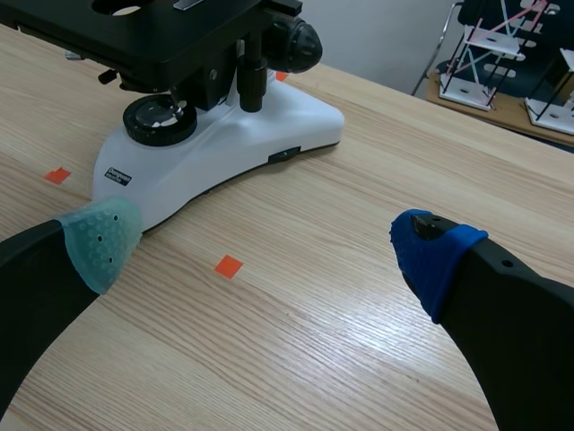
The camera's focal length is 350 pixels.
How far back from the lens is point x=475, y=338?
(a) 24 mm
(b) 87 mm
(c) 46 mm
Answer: b
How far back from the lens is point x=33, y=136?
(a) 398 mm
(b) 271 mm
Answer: a
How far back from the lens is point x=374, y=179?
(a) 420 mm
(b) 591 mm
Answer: a
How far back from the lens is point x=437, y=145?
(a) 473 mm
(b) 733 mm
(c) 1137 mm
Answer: a
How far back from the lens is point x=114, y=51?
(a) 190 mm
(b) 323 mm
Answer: a
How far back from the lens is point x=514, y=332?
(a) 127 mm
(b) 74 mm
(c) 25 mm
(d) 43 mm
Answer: b
